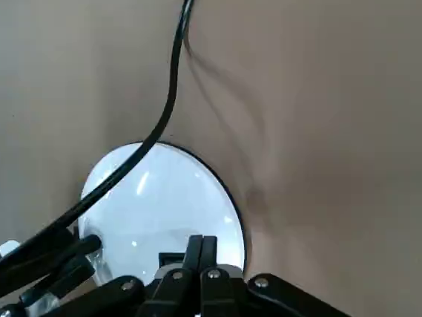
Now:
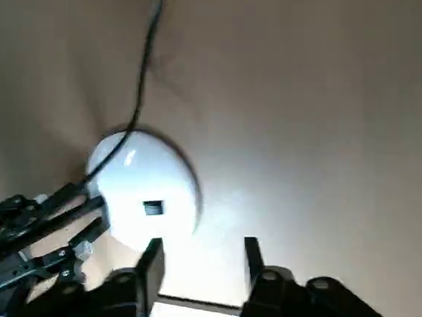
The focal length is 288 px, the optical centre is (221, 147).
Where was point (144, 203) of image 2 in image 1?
[161, 255]
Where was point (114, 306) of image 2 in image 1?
on the gripper
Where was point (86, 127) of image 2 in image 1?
[88, 138]
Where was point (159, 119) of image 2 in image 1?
[194, 126]
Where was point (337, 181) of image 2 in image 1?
out of view
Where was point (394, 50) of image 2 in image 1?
out of view
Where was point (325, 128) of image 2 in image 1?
out of view
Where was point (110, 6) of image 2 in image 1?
out of view
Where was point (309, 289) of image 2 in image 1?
on the gripper
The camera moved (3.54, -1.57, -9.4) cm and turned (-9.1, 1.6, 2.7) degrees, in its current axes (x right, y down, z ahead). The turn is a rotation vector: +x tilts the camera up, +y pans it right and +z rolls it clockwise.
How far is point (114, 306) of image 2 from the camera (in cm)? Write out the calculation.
Same point in image 1: it moves with the camera, so can't triangulate
Estimated depth ≈ 8.5 cm
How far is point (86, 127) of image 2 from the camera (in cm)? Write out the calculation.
Same point in image 1: (88, 138)
Lens distortion: small
Corrected for the turn = (88, 138) rotated by (9.1, -1.6, -2.7) degrees = (74, 98)
Parallax in y = 98 - 127 = -29 px
Pixels from centre = 98 - 147 = -49 px
Depth = (focal length × move down - pixels from centre × move ahead) / parallax = (288 × (-1.57) - (-49) × (-9.4)) / (-29) = (-452.16 - 460.6) / (-29) = -912.76 / (-29) = 31.5 cm
